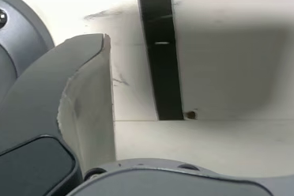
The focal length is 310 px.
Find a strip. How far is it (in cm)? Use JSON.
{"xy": [156, 18], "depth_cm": 19.2}
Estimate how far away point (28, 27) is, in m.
0.20
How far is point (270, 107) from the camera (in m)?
0.21
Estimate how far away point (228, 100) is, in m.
0.22
